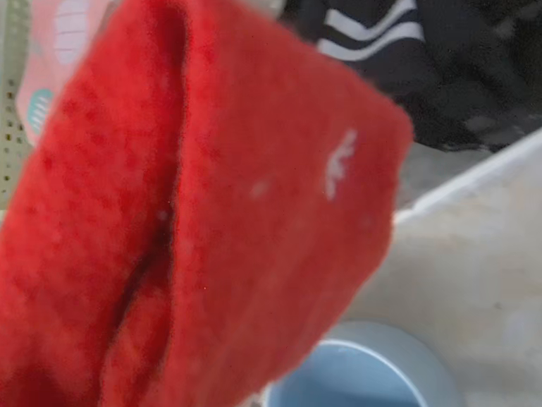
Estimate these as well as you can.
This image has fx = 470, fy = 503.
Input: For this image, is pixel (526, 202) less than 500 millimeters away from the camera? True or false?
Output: True.
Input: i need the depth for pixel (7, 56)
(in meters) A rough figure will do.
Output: 0.45 meters.
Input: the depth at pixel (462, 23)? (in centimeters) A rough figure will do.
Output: 31 centimeters.
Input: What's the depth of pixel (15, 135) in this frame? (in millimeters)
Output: 450 millimeters.
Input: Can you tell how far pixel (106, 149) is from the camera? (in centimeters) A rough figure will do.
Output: 6 centimeters.
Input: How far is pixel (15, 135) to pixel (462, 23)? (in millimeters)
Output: 393 millimeters.
